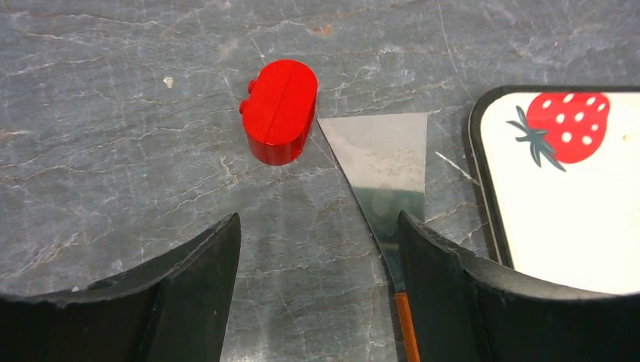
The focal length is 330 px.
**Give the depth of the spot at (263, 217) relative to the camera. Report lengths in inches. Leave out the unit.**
8.2

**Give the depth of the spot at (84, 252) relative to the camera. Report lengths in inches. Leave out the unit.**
7.5

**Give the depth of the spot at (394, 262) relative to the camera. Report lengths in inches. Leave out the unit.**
8.0

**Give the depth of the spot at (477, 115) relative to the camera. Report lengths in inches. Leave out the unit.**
9.1

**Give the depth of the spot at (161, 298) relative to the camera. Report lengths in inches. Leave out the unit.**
2.9

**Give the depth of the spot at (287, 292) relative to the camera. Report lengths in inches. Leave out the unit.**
7.6

